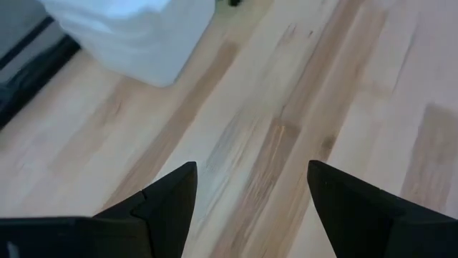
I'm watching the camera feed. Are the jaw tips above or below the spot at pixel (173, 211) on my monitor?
above
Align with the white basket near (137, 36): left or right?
left
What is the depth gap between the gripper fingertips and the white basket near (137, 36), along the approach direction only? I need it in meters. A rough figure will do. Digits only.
0.18
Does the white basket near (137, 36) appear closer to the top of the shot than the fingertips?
yes
